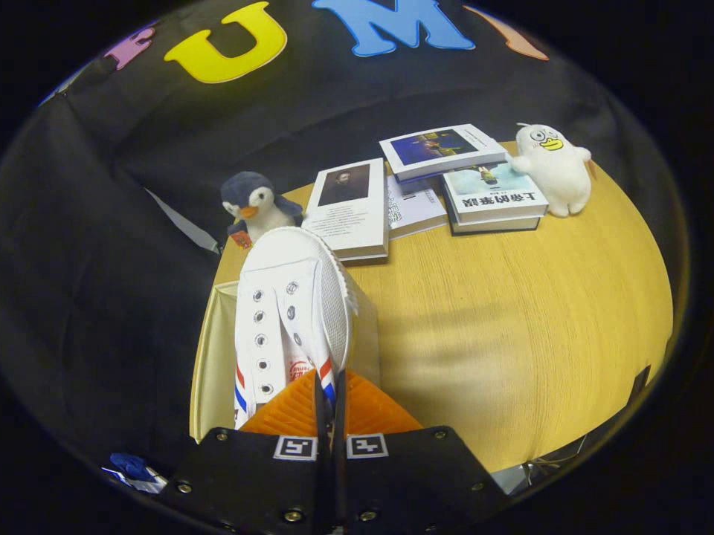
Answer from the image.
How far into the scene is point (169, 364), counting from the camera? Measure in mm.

666 mm

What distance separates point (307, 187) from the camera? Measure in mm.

711 mm

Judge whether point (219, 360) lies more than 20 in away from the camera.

No

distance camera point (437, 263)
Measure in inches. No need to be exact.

16 in

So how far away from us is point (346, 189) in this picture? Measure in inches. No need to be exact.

20 in

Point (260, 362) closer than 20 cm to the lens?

Yes

